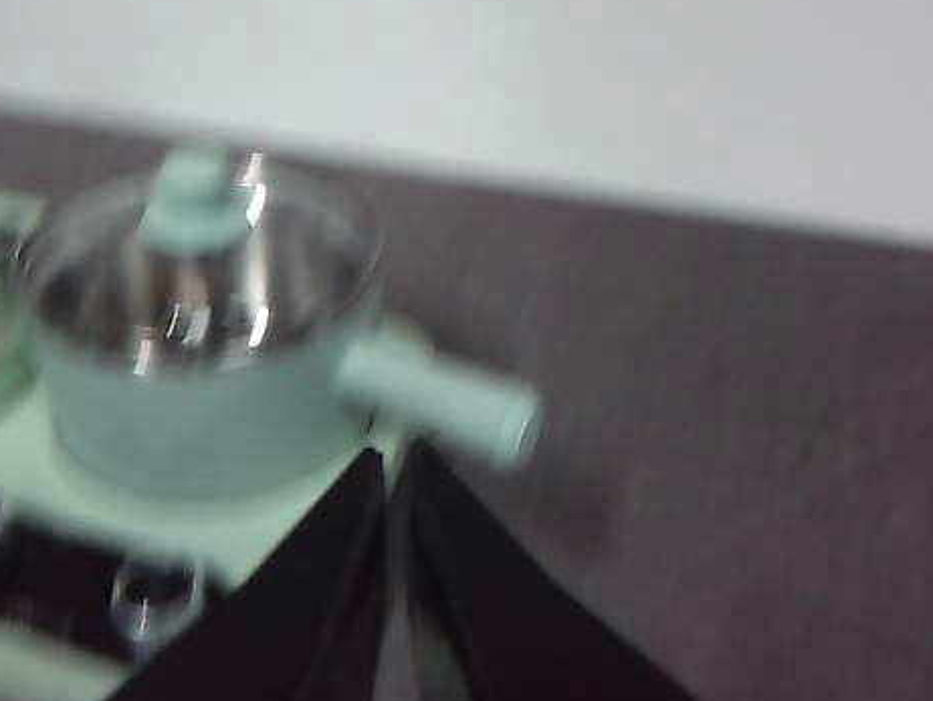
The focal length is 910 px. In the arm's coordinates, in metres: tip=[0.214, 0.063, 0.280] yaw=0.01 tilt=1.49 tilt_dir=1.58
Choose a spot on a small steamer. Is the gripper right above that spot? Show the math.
Small steamer: at (204, 362)
Going straight down, the gripper lands: below the image
Error right in the image ≈ -0.073 m
Error up in the image ≈ 0.194 m
Image right, in the arm's axes = (cos(yaw), sin(yaw)) = (cos(0.01), sin(0.01)) = (1.000, 0.010)
Image up, in the arm's axes = (-sin(yaw), cos(yaw)) = (-0.010, 1.000)
Move = error right × image right + error up × image up = -0.073 × (1.000, 0.010) + 0.194 × (-0.010, 1.000) = (-0.075, 0.193) m
Goal = tip + move = (0.214, 0.063) + (-0.075, 0.193) = (0.139, 0.256) m
Distance to move = √((-0.075)² + 0.193²) = 0.207 m
Lined up (within 0.02 m)? 0.207 ≥ 0.02, so no
